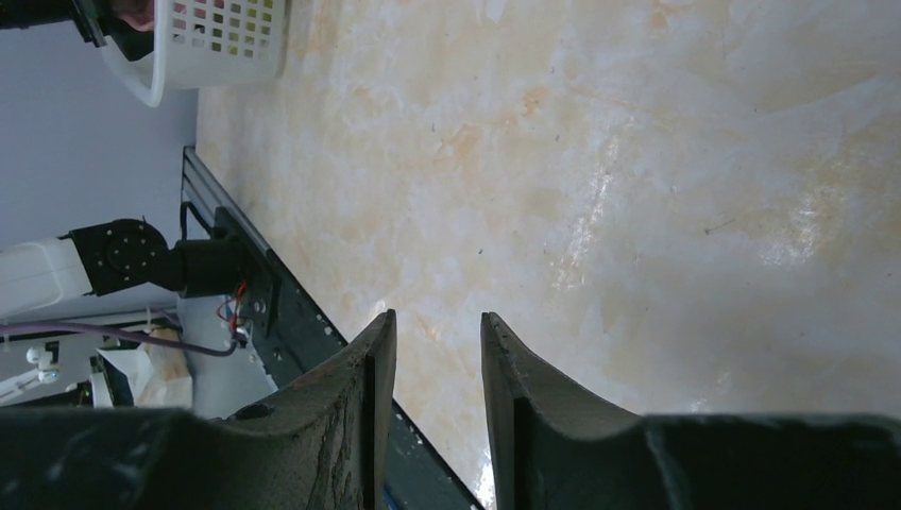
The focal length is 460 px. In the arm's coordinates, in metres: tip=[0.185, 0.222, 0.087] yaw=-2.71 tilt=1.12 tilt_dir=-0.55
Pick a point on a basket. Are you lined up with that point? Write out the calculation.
Basket: at (217, 36)
Going straight down, the gripper lands at: (575, 302)
Error right in the picture ≈ -0.277 m
Error up in the picture ≈ 0.187 m
Picture right, in the arm's axes = (cos(yaw), sin(yaw)) = (cos(-2.71), sin(-2.71)) = (-0.908, -0.418)
Picture up, in the arm's axes = (-sin(yaw), cos(yaw)) = (0.418, -0.908)
Move = error right × picture right + error up × picture up = -0.277 × (-0.908, -0.418) + 0.187 × (0.418, -0.908) = (0.330, -0.054) m
Goal = tip + move = (0.185, 0.222) + (0.330, -0.054) = (0.515, 0.168) m
Length of the move = √(0.330² + (-0.054)²) = 0.334 m
Lined up (within 0.02 m)? 0.334 ≥ 0.02, so no
